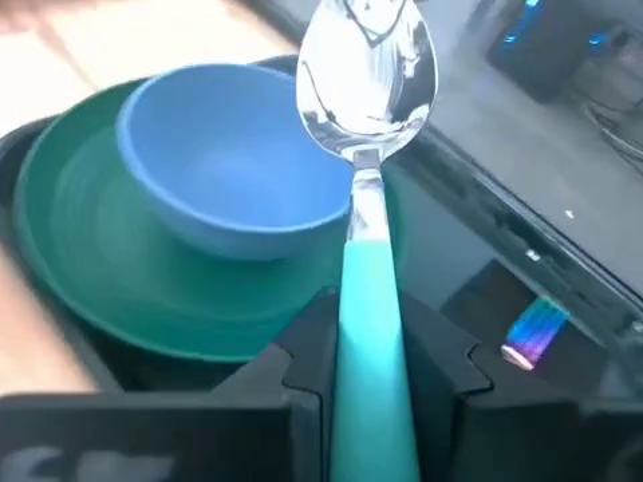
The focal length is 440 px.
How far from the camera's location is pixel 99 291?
0.247 metres

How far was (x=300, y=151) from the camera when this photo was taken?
324 millimetres

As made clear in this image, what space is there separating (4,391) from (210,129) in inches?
7.78

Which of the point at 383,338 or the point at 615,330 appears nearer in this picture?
the point at 383,338

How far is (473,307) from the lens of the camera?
12.96 inches

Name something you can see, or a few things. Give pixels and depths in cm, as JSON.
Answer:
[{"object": "spoon", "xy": [365, 159], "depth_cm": 12.4}]

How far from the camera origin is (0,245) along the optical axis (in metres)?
0.265

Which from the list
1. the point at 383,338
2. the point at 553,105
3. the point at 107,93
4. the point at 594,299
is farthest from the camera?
the point at 553,105

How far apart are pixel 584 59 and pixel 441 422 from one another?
3.496 meters

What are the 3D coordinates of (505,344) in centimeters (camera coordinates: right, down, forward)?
(13.4, 7.6, 31.5)

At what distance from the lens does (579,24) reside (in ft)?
8.770

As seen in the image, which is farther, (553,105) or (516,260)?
(553,105)

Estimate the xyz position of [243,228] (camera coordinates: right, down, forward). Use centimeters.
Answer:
(-4.0, -0.7, 22.0)

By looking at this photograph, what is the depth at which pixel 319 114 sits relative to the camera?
0.129 metres

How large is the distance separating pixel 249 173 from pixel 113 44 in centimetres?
21.8

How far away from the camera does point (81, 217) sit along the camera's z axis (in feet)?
0.886

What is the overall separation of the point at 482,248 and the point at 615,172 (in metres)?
2.642

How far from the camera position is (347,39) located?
12.9 centimetres
